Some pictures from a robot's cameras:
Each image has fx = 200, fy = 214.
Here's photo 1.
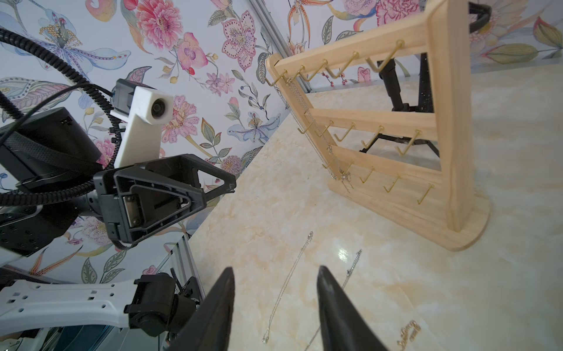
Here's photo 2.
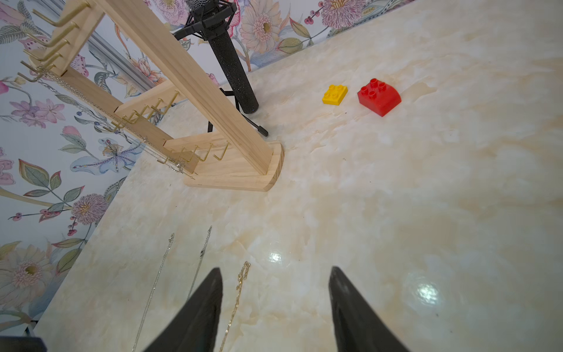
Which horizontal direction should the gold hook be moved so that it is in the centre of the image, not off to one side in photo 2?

Right

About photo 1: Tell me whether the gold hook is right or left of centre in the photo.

Right

